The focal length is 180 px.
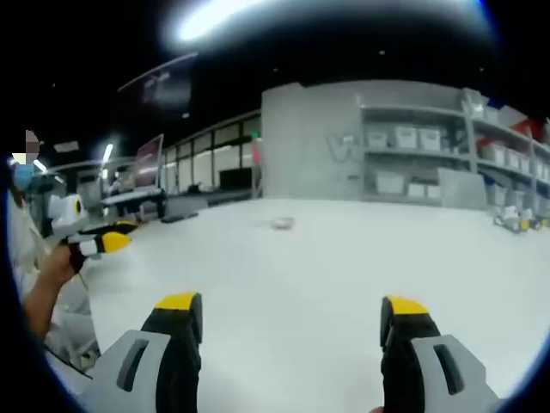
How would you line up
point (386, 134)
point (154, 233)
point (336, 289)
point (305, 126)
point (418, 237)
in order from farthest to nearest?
1. point (305, 126)
2. point (386, 134)
3. point (154, 233)
4. point (418, 237)
5. point (336, 289)

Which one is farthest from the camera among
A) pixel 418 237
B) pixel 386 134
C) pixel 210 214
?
pixel 386 134

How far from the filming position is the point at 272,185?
3.50m

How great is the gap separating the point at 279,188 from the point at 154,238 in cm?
311.6

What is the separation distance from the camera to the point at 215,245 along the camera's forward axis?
384 millimetres

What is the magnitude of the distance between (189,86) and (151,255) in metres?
0.68

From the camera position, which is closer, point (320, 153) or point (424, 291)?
point (424, 291)

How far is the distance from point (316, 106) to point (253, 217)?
318.7 centimetres

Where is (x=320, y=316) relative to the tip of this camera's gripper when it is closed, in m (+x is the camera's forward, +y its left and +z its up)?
(0.038, -0.025, -0.051)

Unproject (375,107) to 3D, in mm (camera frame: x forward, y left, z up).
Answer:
(2015, -1260, 1497)

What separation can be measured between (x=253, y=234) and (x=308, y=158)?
3.03 meters

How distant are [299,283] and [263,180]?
3415 mm

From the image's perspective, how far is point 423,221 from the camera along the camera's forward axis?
1.692ft

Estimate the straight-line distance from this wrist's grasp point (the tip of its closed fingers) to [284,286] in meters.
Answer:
0.11

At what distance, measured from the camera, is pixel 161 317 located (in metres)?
0.06

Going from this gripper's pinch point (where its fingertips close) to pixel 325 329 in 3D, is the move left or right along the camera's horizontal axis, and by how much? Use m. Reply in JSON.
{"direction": "right", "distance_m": 0.026}

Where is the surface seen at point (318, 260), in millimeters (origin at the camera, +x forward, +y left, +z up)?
(304, -55, -81)

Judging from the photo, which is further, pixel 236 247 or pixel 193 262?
pixel 236 247

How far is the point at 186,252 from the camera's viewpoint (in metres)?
0.34

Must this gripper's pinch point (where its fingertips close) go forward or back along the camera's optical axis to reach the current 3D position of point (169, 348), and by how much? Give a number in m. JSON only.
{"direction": "back", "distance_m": 0.083}

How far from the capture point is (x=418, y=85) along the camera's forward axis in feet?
6.79

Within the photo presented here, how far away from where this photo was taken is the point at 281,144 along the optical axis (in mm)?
3341

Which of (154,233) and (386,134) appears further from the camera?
(386,134)

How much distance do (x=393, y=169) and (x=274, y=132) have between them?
2311mm

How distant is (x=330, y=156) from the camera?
3.13 m

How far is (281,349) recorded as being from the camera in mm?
123

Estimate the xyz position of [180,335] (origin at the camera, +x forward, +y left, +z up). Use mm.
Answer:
(54, 45, -52)
